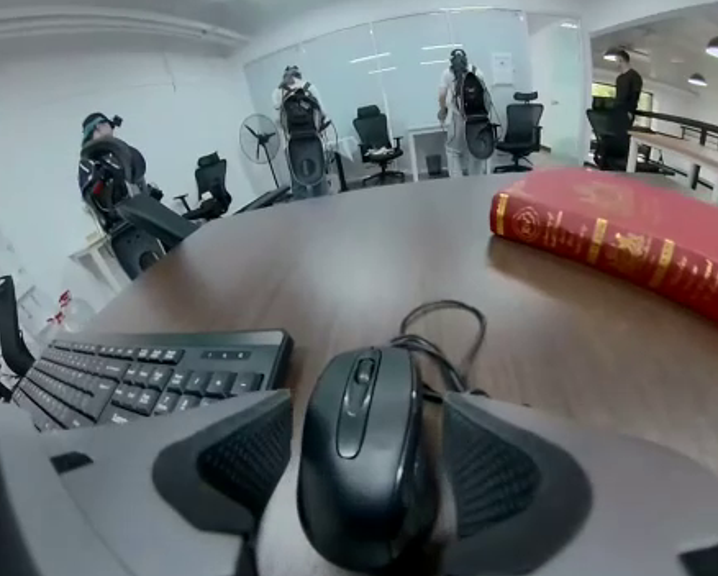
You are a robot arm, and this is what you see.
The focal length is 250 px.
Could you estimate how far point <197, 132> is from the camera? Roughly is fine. 267 centimetres.
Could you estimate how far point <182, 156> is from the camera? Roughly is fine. 254 centimetres.
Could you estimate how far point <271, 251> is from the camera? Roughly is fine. 34 centimetres.
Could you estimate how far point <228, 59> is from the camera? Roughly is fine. 283 centimetres.
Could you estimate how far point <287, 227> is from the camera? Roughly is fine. 41 centimetres.
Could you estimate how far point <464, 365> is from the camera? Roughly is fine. 15 centimetres.
